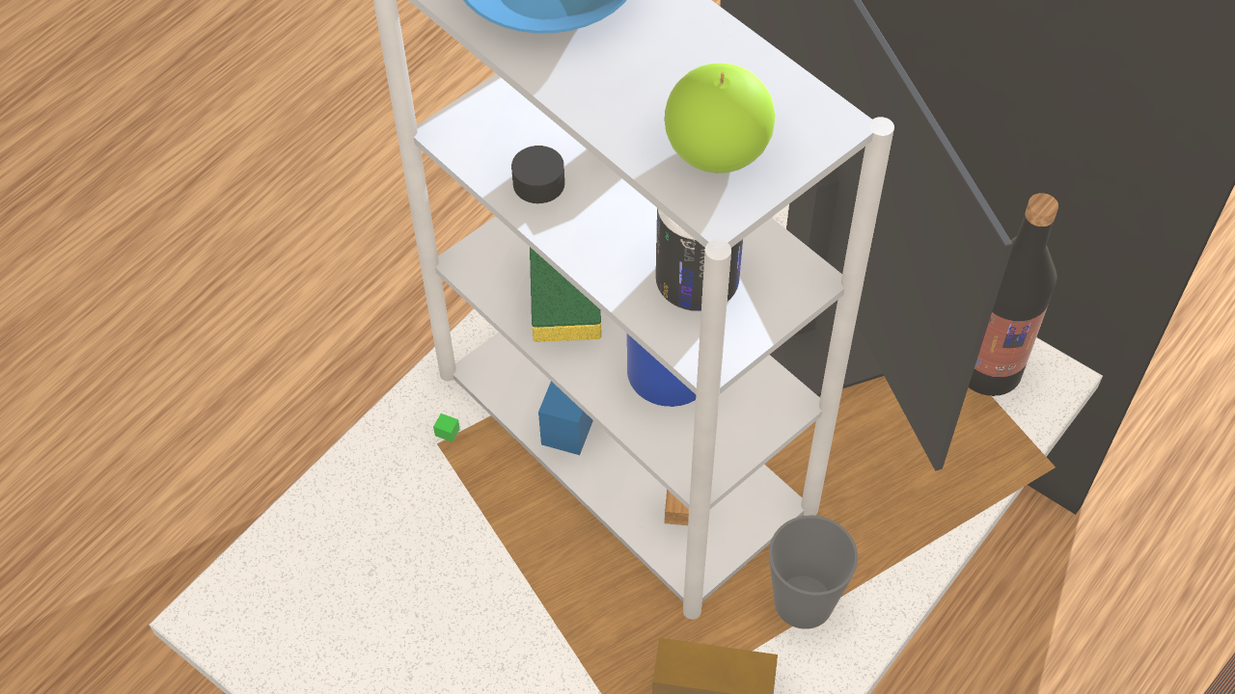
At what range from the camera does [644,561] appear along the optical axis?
1.752 meters

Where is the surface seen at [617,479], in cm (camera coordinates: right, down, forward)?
(0.1, 14.7, 180.6)

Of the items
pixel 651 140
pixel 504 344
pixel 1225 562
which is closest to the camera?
pixel 651 140

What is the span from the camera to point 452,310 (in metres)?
2.710

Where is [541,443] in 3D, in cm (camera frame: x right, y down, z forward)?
(-8.5, 10.9, 183.0)

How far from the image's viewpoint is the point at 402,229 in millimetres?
2807

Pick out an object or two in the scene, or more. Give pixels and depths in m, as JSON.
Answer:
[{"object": "bottle", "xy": [1018, 303], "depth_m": 1.726}, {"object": "cylinder", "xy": [537, 174], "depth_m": 1.485}]

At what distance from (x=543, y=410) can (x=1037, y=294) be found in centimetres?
54.0

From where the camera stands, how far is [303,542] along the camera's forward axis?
1777 mm

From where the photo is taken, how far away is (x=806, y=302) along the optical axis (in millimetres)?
1435

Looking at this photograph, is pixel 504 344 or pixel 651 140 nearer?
pixel 651 140

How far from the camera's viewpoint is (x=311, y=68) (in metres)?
3.021

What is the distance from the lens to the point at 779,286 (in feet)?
4.739

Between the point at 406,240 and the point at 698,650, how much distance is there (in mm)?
1329

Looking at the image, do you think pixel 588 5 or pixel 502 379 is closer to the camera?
pixel 588 5

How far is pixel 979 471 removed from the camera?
1820 millimetres

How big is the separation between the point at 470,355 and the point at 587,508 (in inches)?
9.50

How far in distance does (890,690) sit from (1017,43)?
95.0 centimetres
